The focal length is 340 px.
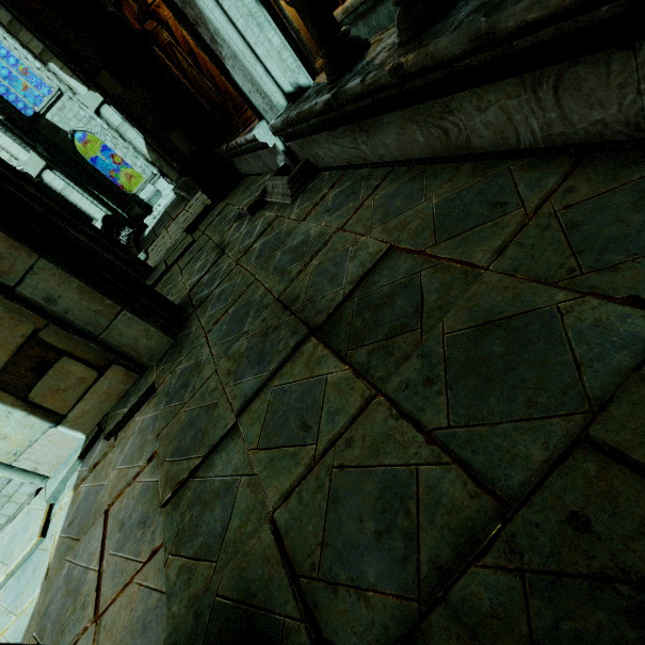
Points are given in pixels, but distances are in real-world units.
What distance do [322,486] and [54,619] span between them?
2.57 m

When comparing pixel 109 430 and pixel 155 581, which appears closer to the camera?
pixel 155 581

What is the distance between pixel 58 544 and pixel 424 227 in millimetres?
4320

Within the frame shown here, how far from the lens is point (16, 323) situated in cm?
350

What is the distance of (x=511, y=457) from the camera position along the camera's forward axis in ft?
3.72

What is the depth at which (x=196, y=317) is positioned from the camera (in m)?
4.14

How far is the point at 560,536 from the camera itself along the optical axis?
0.93 meters

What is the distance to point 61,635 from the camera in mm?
2272

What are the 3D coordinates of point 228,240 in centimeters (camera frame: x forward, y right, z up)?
(528, -145, 126)

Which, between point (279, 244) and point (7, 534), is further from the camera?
point (7, 534)

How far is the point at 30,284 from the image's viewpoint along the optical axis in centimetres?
333

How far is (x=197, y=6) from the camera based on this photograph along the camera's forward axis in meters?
3.43

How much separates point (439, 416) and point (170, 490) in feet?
6.41

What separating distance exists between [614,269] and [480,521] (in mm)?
1059

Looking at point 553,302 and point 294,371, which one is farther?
point 294,371

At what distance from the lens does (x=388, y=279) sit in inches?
86.4

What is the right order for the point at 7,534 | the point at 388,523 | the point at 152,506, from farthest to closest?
the point at 7,534 → the point at 152,506 → the point at 388,523

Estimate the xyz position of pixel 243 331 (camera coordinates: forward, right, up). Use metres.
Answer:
(3.06, -0.71, -0.08)

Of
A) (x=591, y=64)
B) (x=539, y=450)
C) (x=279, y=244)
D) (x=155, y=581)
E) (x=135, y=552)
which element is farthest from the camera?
(x=279, y=244)

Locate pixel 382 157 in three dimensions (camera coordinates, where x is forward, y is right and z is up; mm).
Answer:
(3044, 525, 1455)

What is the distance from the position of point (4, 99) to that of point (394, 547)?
29.2 metres

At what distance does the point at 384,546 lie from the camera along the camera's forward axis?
125cm

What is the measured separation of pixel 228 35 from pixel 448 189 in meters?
2.96
